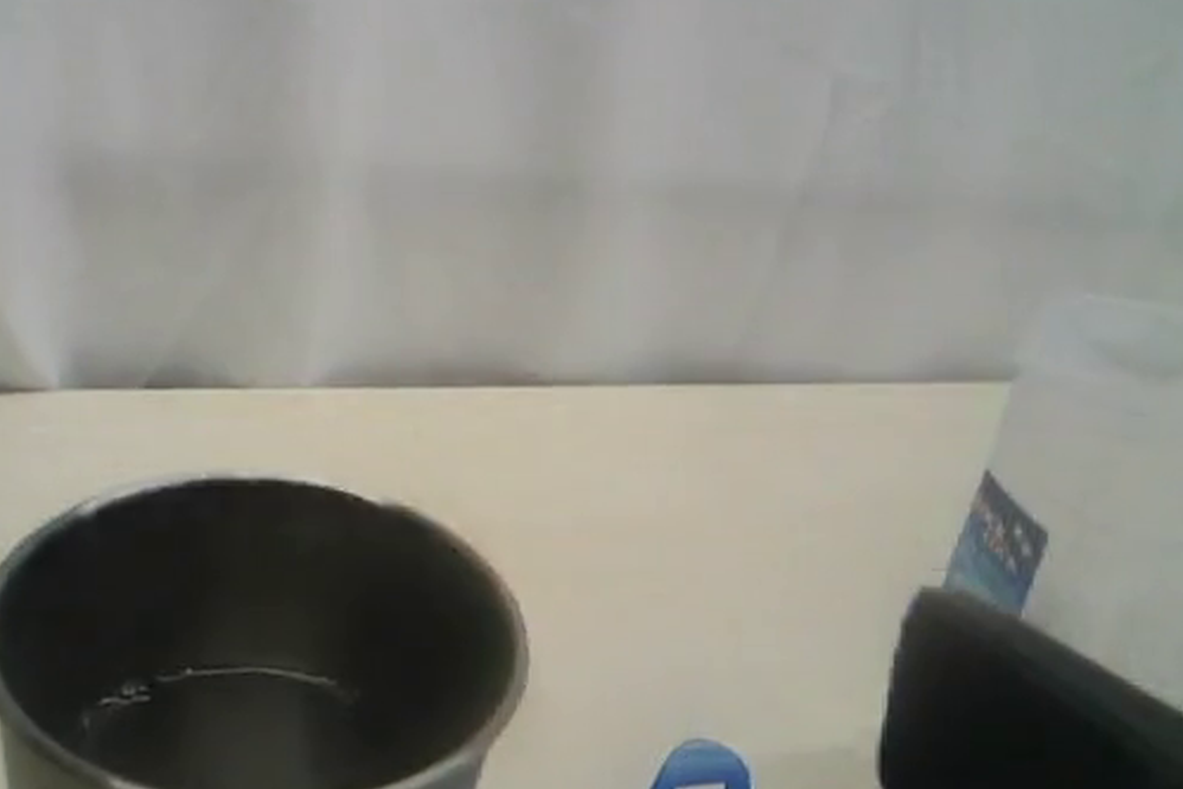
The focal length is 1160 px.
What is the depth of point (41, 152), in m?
0.52
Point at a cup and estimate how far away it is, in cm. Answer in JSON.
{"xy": [252, 681], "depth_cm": 24.7}
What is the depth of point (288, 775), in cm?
23.6
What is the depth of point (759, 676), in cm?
44.8
